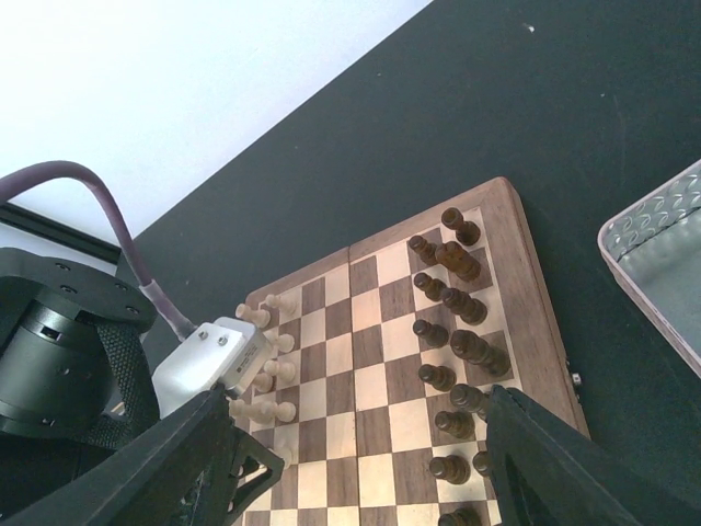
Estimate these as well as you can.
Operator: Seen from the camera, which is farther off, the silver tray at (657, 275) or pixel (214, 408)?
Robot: the silver tray at (657, 275)
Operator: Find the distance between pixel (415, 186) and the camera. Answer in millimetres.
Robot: about 392 mm
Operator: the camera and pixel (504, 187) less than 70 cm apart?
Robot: yes
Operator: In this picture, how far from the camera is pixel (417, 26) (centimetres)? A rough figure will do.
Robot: about 49 cm
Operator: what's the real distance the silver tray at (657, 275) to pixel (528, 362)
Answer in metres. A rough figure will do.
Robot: about 0.09 m
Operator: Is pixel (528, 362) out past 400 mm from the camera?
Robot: no
